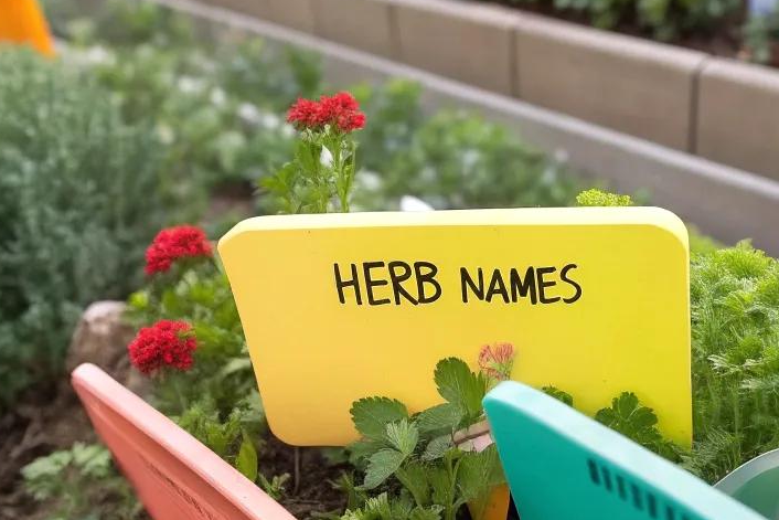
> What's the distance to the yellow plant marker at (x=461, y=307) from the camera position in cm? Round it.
34
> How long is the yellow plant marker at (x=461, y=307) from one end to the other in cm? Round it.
13
